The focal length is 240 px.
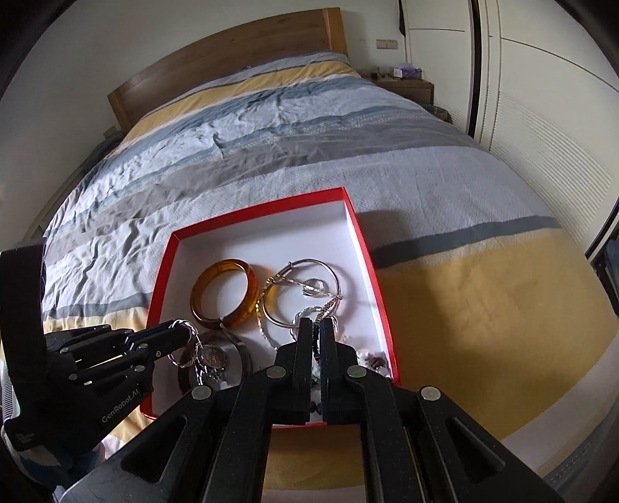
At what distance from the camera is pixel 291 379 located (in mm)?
80

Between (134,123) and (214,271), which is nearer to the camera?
(214,271)

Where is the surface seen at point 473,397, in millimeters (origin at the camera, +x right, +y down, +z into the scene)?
(115, 98, 125)

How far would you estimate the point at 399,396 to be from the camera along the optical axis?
0.228ft

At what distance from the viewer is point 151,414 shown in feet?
0.439

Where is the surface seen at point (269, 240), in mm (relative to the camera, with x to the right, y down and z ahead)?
(-49, -25, 254)

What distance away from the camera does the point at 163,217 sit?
1.102 feet

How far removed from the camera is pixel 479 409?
0.118 meters

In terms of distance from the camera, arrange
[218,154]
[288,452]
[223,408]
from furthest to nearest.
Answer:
[218,154]
[288,452]
[223,408]

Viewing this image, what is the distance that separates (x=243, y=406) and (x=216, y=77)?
1857mm

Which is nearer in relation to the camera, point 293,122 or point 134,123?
point 293,122

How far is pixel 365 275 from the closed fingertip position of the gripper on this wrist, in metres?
0.083

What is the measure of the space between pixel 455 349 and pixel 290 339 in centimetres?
13.3

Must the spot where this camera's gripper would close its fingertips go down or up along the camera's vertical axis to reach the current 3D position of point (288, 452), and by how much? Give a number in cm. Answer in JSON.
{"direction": "down", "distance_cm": 9.6}

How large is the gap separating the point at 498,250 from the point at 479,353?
0.373ft

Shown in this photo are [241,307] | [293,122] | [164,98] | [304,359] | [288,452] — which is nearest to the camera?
[304,359]

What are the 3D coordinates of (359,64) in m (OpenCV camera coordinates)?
(0.327, -1.462, 1.272)

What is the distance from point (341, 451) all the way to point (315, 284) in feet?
0.467

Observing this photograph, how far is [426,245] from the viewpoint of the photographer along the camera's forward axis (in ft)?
0.699

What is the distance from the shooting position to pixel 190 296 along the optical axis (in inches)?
8.97

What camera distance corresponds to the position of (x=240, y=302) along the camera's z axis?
21.6 cm

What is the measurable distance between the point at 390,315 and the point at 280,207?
151 millimetres

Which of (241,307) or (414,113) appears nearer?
(241,307)

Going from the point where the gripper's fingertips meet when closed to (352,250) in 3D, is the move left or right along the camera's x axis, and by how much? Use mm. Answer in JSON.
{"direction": "right", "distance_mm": 35}

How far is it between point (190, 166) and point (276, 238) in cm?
36.0

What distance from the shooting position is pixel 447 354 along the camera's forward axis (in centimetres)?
15.1

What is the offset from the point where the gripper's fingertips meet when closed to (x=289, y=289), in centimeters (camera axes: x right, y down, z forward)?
(-2.5, -1.3, 8.8)
